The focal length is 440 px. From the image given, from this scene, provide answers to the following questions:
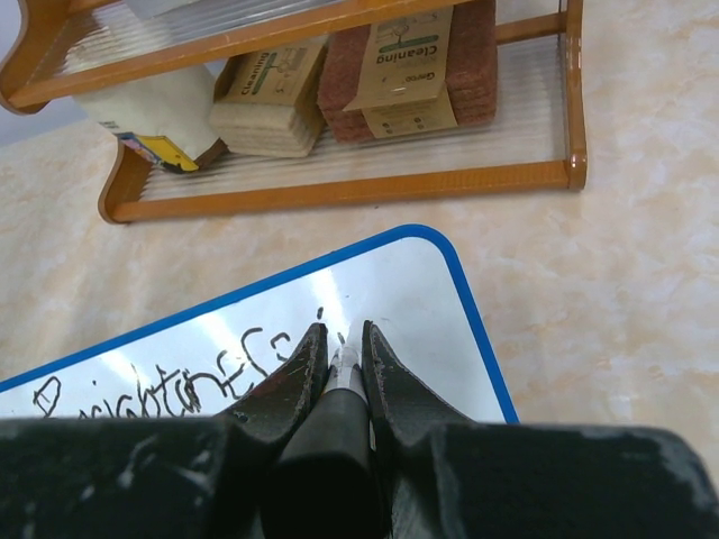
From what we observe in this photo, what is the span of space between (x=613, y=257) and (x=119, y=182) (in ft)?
1.652

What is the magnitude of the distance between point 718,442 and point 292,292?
0.254 m

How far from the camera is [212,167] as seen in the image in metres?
0.494

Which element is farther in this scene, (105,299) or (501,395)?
(105,299)

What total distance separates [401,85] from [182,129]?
22.5cm

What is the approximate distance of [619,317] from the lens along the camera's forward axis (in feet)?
0.960

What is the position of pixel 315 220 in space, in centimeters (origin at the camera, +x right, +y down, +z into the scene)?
(-4.2, -5.0, 41.9)

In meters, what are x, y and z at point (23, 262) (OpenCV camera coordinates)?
(-0.432, -0.014, 0.558)

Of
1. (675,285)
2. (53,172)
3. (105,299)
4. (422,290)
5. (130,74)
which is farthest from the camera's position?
(53,172)

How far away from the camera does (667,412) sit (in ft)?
0.858

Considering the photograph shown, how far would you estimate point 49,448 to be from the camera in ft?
0.123

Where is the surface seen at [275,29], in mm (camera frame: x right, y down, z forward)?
(-57, -165, 296)

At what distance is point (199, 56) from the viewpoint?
32.1cm

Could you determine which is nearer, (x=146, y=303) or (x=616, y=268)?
(x=616, y=268)

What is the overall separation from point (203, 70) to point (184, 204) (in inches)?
5.38

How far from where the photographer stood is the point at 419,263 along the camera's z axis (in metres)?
0.198

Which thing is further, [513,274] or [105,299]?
[105,299]

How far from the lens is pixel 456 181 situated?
358 mm

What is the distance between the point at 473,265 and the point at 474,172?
76 millimetres

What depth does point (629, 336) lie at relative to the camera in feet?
0.938

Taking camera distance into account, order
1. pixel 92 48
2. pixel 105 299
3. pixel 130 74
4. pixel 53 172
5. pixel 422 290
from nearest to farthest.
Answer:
pixel 422 290, pixel 130 74, pixel 92 48, pixel 105 299, pixel 53 172

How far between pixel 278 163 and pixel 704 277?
37.5cm

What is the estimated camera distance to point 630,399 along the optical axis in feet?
0.888
